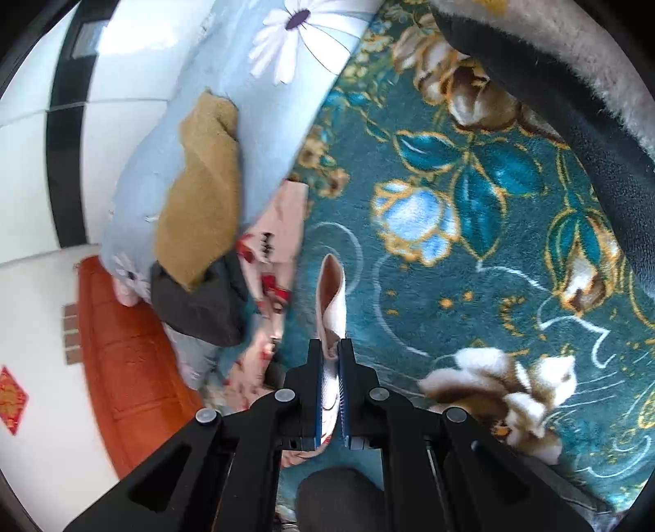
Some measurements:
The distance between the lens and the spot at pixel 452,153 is 0.15 meters.
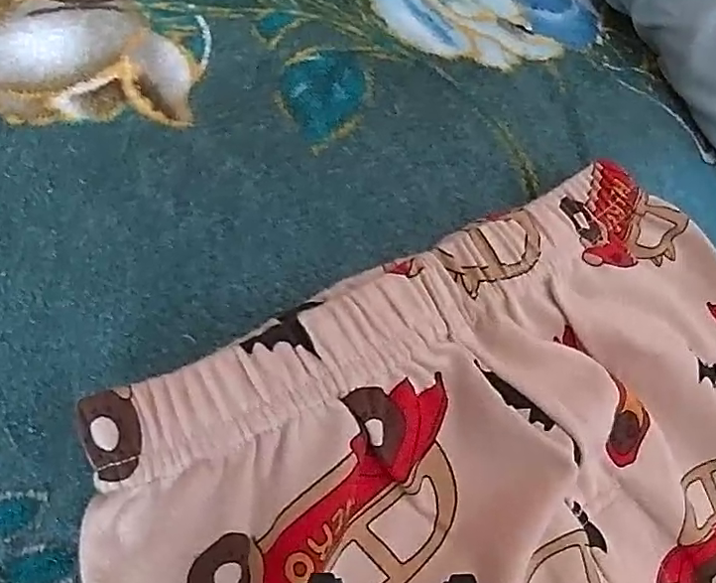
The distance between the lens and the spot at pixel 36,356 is 0.15 meters.
